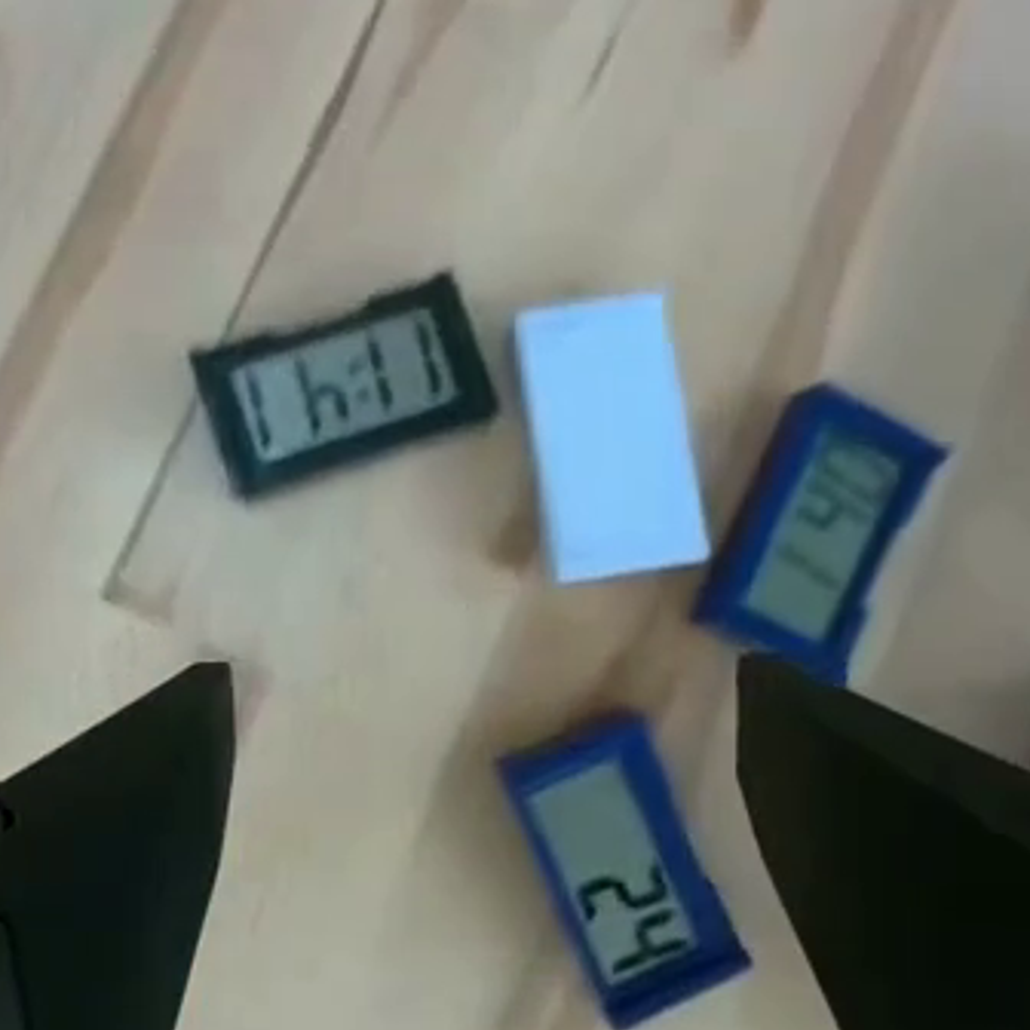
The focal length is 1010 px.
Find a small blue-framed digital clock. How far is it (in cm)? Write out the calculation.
Location: (639, 905)
Edge pixels: (567, 740), (681, 1002)
Span in the image = √((681 - 567)² + (1002 - 740)²) = 286 px
Physical span ≈ 6.1 cm
Distance from the camera = focal length · physical span / span in the image = 1010 · 6.1 / 286 = 21.5 cm
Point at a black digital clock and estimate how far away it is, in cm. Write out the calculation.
Location: (326, 393)
Edge pixels: (214, 428), (473, 343)
Span in the image = √((473 - 214)² + (428 - 343)²) = 273 px
Physical span ≈ 6.1 cm
Distance from the camera = focal length · physical span / span in the image = 1010 · 6.1 / 273 = 22.6 cm
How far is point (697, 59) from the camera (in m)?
0.246
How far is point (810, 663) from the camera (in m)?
0.223
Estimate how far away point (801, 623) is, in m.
0.226
